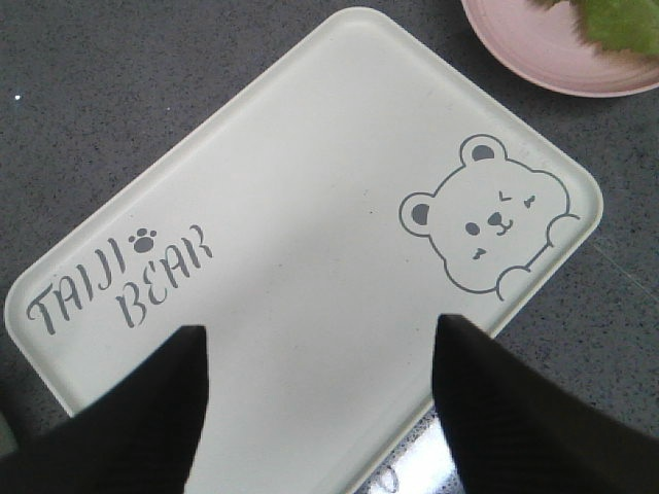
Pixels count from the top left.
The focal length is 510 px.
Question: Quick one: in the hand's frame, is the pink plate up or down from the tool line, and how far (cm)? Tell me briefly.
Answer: Approximately 5.8 centimeters up.

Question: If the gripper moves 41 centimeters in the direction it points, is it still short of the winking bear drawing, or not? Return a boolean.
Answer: false

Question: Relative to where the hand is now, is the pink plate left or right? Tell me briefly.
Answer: Hmm, right.

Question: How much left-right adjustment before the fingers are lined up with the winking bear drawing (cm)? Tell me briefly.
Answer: 13.0 centimeters to the right, approximately.

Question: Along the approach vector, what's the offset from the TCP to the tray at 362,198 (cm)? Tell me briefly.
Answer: Close to 26.6 centimeters.

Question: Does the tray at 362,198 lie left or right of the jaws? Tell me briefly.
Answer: Easy: right.

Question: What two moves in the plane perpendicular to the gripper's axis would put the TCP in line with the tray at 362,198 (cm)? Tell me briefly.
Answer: Shift 3.9 centimeters to the right and 5.2 centimeters down.

